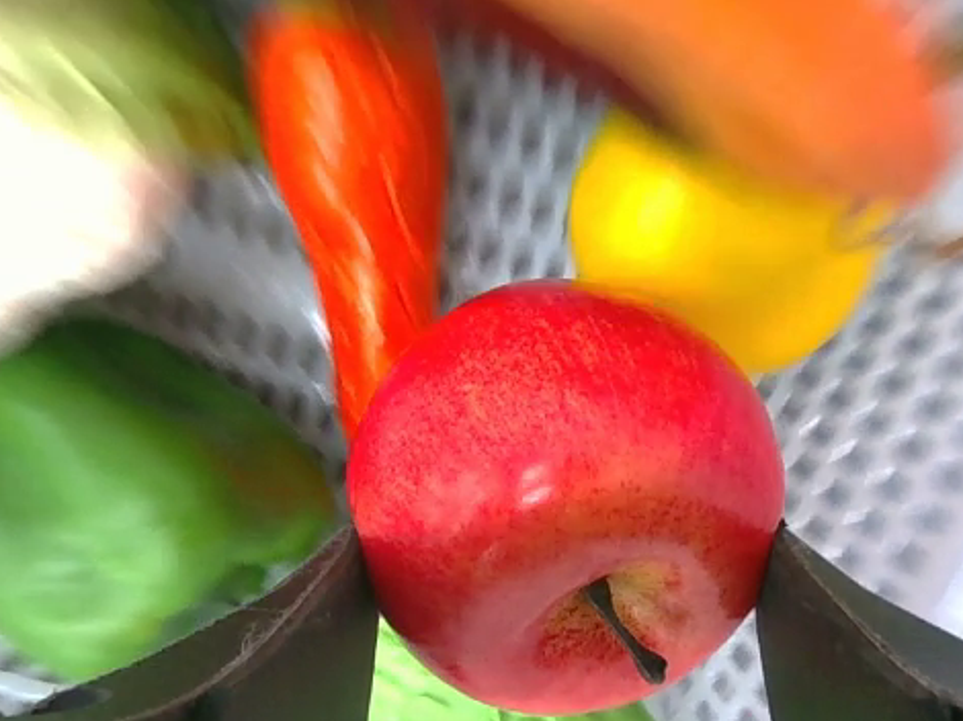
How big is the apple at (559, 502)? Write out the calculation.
Actual span ≈ 7.2 cm
Edge pixels: (355, 437), (762, 568)
Apparent span = √((762 − 355)² + (568 − 437)²) = 428 px
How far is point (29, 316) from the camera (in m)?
0.17
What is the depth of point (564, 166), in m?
0.22
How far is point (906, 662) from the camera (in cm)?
8.4
